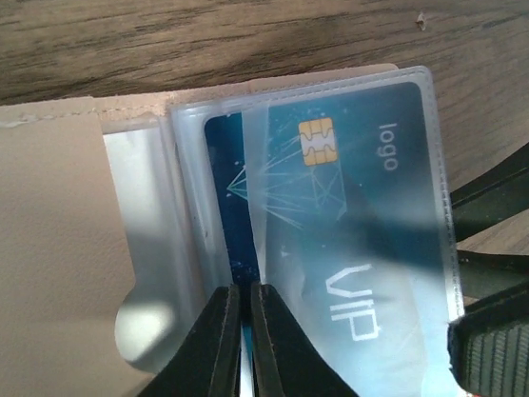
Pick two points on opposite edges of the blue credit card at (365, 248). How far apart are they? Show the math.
Real span ≈ 5.5 cm
Edges: (233, 274), (441, 234)
Span in the image = sqrt((441 - 233)^2 + (274 - 234)^2) = 212 px
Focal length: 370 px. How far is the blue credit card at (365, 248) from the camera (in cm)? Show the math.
Depth = focal length * real span / span in the image = 370 * 5.5 / 212 = 9.6 cm
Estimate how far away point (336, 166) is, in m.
0.095
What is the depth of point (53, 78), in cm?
8.4
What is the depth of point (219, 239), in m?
0.091
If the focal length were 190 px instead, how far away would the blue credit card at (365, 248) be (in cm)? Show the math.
Depth = focal length * real span / span in the image = 190 * 5.5 / 212 = 4.9 cm
